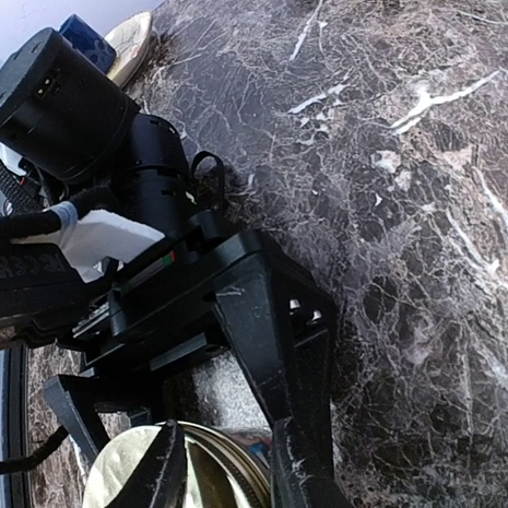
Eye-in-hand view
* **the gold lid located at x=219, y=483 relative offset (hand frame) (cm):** 0.2 left / 0.8 down / 1.1 back
